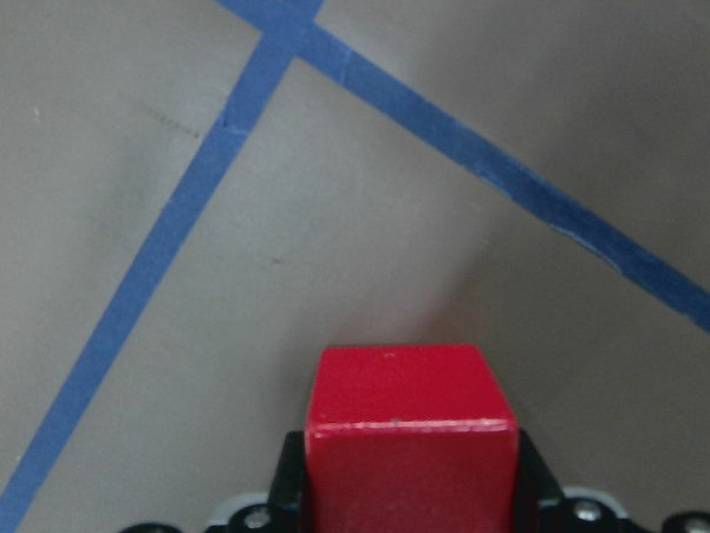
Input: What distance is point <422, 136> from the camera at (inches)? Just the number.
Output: 6.2
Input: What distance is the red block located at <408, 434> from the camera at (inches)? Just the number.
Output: 4.7
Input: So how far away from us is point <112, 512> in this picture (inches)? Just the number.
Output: 7.5
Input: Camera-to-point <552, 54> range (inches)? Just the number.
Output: 6.0
